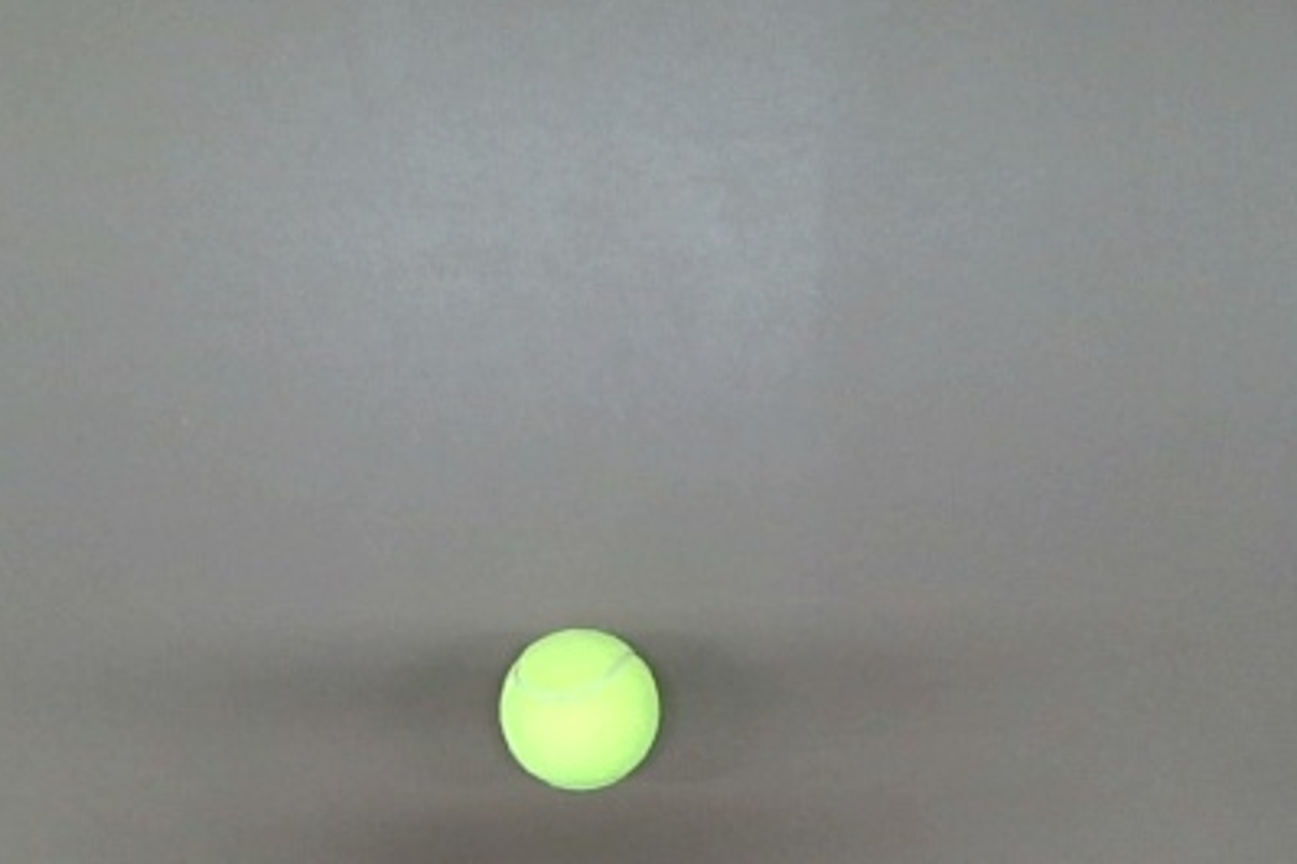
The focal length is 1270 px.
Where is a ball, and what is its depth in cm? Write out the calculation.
Pixel: (584, 709)
Endpoints: (500, 710), (663, 710)
Size in the image = 663 - 500 = 163 px
Physical size ≈ 6.4 cm
Distance = focal length · physical size / size in the image = 1270 · 6.4 / 163 = 49.9 cm
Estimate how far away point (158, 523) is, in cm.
53.6
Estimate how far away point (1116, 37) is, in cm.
49.0
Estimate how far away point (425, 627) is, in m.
0.540
